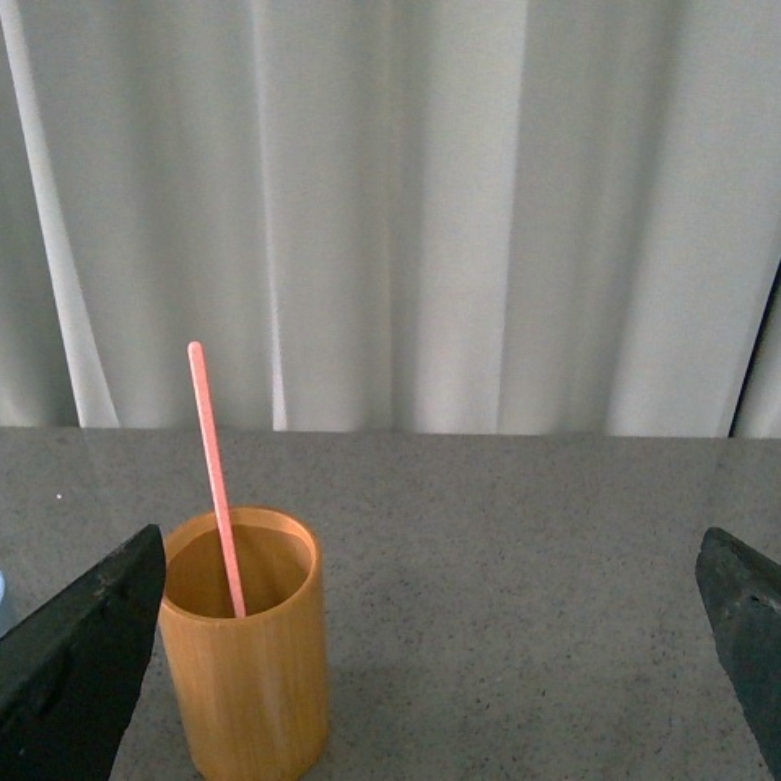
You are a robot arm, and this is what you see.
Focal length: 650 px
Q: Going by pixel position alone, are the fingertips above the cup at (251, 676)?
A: yes
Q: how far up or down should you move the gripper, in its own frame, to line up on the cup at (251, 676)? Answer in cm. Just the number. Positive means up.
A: -18.6
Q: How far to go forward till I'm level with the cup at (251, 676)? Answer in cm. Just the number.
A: 11.4
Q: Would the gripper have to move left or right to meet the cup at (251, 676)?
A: left
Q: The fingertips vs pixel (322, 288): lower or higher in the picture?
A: lower
